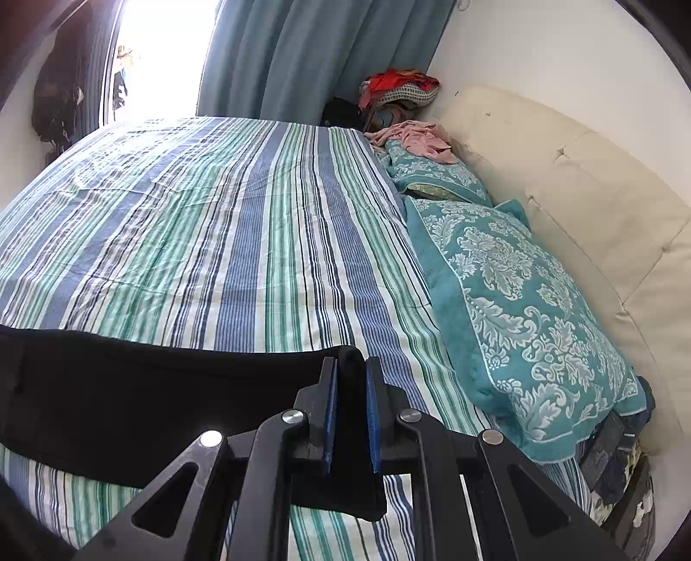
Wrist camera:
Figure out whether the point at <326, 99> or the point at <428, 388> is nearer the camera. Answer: the point at <428, 388>
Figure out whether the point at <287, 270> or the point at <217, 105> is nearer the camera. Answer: the point at <287, 270>
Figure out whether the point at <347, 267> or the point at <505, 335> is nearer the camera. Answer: the point at <505, 335>
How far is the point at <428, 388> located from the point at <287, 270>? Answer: 28.4cm
